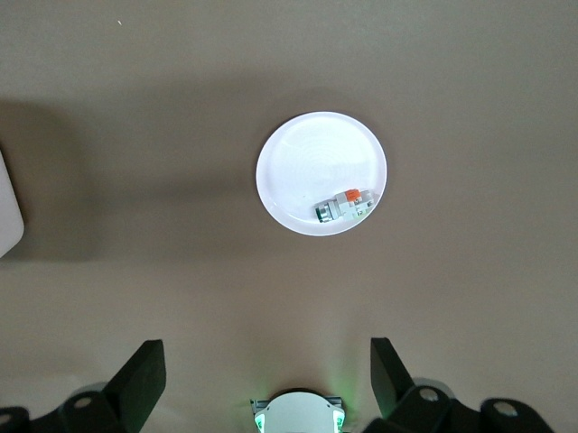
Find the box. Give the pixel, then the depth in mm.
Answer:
(7, 212), 494 mm

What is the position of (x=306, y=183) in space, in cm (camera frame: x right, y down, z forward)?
(2.3, -5.0, 51.4)

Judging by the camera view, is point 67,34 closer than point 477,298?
Yes

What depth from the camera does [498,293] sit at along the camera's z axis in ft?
1.977

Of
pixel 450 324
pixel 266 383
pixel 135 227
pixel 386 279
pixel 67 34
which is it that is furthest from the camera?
pixel 266 383

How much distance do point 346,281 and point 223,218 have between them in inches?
9.09

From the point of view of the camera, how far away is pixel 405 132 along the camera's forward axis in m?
0.483

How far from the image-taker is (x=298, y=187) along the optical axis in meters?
0.516

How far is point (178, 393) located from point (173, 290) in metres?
0.266

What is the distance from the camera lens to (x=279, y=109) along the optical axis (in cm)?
47.1

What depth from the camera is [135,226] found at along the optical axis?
0.548 meters

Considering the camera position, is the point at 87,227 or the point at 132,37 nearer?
the point at 132,37

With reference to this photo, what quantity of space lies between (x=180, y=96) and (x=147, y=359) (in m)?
0.407

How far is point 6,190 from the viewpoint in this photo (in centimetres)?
49.2

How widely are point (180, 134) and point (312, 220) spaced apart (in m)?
0.227

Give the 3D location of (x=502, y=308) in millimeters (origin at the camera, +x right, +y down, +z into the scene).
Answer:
(377, 161, 616)

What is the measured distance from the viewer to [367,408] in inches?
28.99

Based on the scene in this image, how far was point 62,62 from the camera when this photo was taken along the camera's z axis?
445mm
